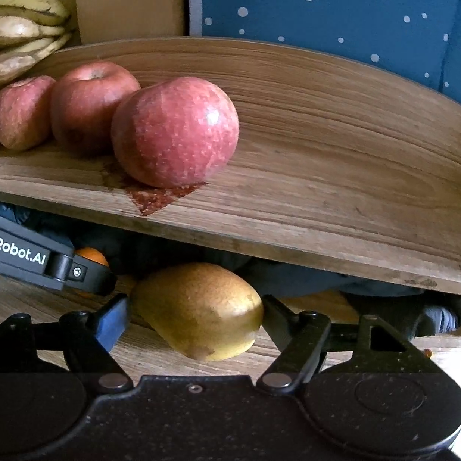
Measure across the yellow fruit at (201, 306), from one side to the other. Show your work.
Real size ~ 4.6 cm
Edges: (166, 341), (235, 274)
Apparent size = sqrt((235 - 166)**2 + (341 - 274)**2) = 96 px
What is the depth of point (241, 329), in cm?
11.5
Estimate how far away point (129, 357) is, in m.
0.16
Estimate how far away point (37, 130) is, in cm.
17.9
